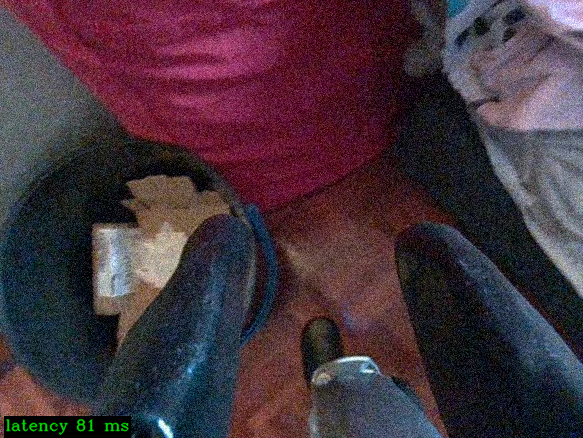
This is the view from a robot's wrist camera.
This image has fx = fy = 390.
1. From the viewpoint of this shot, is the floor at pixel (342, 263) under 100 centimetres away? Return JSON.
{"estimate": true}
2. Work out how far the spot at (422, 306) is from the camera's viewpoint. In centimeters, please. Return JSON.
{"estimate_cm": 8.9}
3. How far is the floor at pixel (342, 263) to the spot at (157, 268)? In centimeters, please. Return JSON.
{"estimate_cm": 30.6}
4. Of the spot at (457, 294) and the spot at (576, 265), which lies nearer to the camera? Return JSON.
{"estimate": "spot at (457, 294)"}
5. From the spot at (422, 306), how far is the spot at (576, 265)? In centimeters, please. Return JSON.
{"estimate_cm": 47.8}
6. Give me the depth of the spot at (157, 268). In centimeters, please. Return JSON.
{"estimate_cm": 55.1}
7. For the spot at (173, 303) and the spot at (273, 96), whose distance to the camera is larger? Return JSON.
{"estimate": "spot at (273, 96)"}
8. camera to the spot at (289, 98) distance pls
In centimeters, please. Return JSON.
{"estimate_cm": 38.9}
